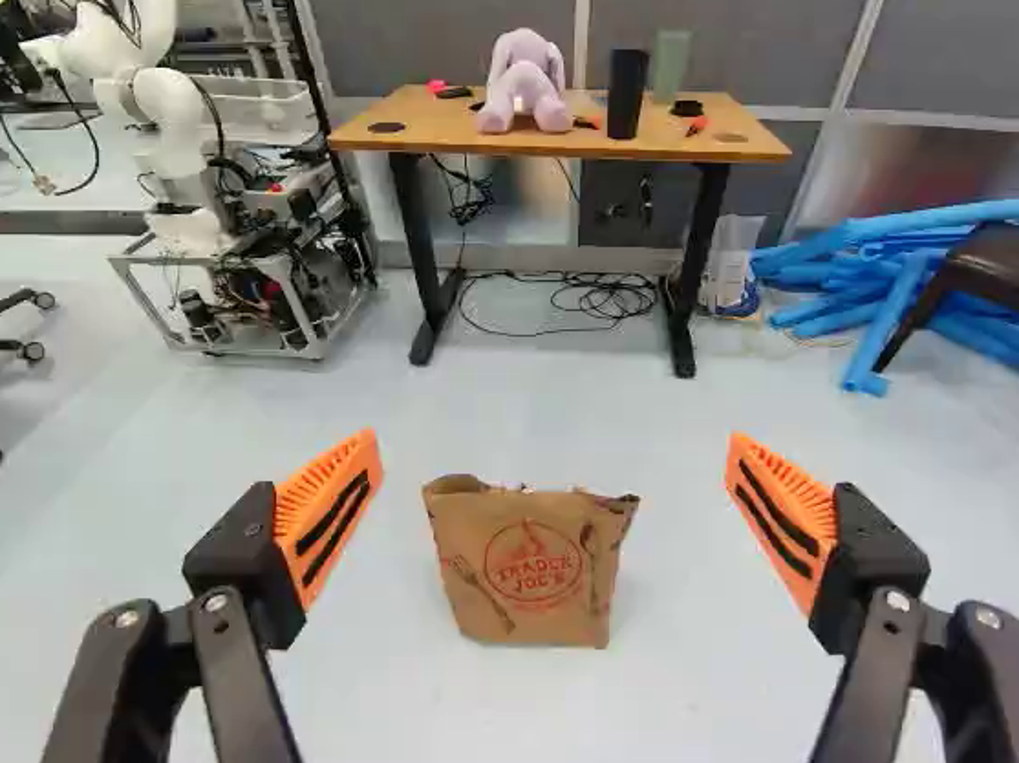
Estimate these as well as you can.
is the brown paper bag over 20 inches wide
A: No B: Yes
A
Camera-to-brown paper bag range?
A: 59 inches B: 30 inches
B
